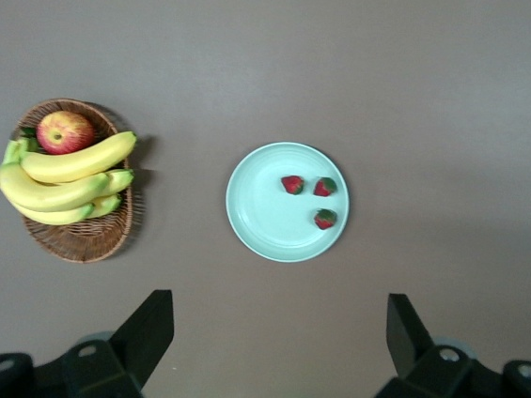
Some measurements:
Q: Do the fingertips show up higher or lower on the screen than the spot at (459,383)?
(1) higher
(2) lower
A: (1)
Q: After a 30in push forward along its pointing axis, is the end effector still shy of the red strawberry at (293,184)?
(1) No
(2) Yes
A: (1)
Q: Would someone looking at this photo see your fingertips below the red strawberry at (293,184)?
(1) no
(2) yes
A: (2)
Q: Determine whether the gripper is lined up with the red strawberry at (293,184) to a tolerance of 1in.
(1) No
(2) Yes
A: (2)
